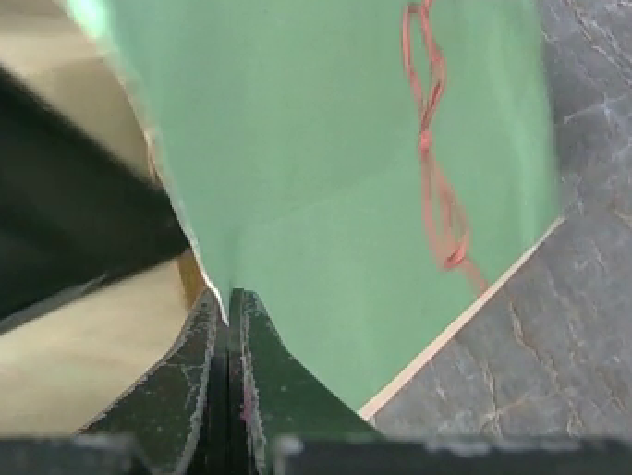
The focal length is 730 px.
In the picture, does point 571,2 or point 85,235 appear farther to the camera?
point 571,2

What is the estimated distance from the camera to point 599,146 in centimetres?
41.0

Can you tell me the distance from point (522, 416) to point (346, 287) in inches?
11.74

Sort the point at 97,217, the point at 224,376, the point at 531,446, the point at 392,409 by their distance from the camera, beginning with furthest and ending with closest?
1. the point at 392,409
2. the point at 97,217
3. the point at 224,376
4. the point at 531,446

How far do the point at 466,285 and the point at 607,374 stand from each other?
237 mm

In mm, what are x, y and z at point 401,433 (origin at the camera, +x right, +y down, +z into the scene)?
(51, 119, 453)

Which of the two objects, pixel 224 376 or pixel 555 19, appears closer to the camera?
pixel 224 376

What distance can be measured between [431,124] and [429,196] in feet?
0.076

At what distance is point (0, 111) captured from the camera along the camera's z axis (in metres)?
0.141

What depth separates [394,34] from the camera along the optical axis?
0.205 m

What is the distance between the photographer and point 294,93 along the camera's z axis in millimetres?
164

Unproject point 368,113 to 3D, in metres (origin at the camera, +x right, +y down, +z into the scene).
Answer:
(0.013, -0.032, 0.189)

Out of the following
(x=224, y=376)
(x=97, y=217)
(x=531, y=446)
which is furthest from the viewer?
(x=97, y=217)

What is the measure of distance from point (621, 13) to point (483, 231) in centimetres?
22.3

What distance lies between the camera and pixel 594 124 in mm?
409

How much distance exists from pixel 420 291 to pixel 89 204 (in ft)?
0.304

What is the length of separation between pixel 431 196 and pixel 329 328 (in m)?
0.064

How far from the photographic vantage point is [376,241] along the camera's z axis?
188 millimetres

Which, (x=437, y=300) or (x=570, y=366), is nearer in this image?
(x=437, y=300)

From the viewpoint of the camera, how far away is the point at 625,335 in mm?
421

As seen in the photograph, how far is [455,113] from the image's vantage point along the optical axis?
0.238m

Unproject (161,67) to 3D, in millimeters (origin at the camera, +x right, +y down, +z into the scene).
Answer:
(-30, -33, 135)

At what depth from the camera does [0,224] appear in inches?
5.83
